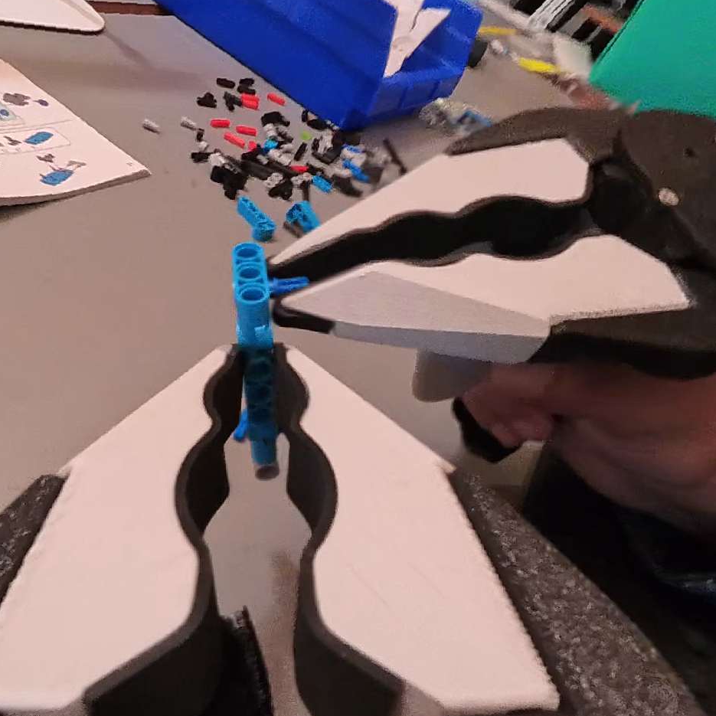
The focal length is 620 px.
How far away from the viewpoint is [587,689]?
0.219 ft

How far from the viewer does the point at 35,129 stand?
0.336 m

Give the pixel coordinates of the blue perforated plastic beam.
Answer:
(253,374)

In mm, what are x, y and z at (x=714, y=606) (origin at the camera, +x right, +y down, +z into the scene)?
(142, 105, 271)

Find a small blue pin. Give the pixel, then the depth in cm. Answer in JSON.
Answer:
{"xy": [287, 285], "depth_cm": 15.3}

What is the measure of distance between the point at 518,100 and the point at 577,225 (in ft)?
2.781

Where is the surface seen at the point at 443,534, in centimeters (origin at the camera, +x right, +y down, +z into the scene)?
(1.0, 2.5, 8.5)

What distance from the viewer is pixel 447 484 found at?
9.4 cm

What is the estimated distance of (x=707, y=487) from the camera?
239 mm

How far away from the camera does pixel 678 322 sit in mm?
165

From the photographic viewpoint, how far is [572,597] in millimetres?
78

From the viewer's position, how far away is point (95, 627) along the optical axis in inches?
2.53

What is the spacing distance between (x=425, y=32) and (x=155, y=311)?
1.548 ft

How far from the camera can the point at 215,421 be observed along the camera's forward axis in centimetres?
10.4
